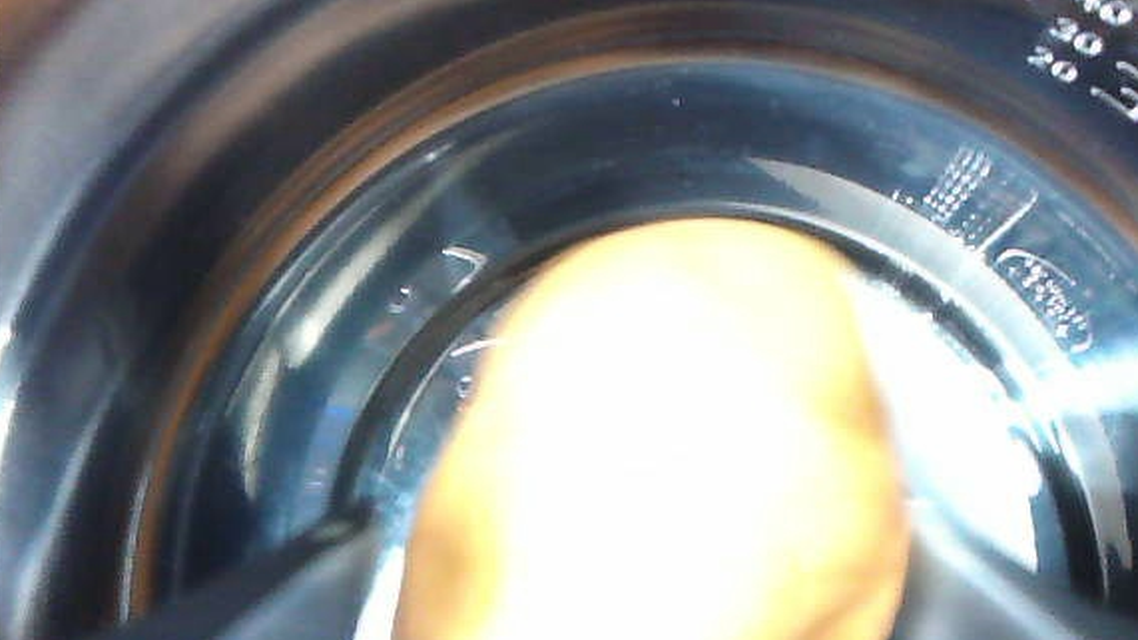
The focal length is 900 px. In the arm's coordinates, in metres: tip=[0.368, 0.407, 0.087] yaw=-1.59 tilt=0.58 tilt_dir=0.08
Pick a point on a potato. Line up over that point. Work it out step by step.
Potato: at (654, 509)
Where the gripper would land: (638, 520)
Gap right in the picture ≈ 0.004 m
Gap up in the picture ≈ 0.000 m
Picture right, in the arm's axes = (cos(yaw), sin(yaw)) = (cos(-1.59), sin(-1.59)) = (-0.019, -1.000)
Picture up, in the arm's axes = (-sin(yaw), cos(yaw)) = (1.000, -0.019)
Move = gap right * picture right + gap up * picture up = 0.004 * (-0.019, -1.000) + 0.000 * (1.000, -0.019) = (0.000, -0.004) m
New position = tip + move = (0.368, 0.407) + (0.000, -0.004) = (0.368, 0.403) m
Length of the move = sqrt(0.000^2 + (-0.004)^2) = 0.004 m
Lined up before the move (within 0.02 m)? 0.004 < 0.02, so yes
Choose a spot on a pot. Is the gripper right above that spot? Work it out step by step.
Pot: at (168, 170)
Where the gripper would land: (638, 520)
Gap right in the picture ≈ -0.067 m
Gap up in the picture ≈ 0.047 m
Picture right, in the arm's axes = (cos(yaw), sin(yaw)) = (cos(-1.59), sin(-1.59)) = (-0.019, -1.000)
Picture up, in the arm's axes = (-sin(yaw), cos(yaw)) = (1.000, -0.019)
Move = gap right * picture right + gap up * picture up = -0.067 * (-0.019, -1.000) + 0.047 * (1.000, -0.019) = (0.048, 0.066) m
New position = tip + move = (0.368, 0.407) + (0.048, 0.066) = (0.416, 0.473) m
Length of the move = sqrt(0.048^2 + 0.066^2) = 0.082 m
Lined up (within 0.02 m)? 0.082 >= 0.02, so no
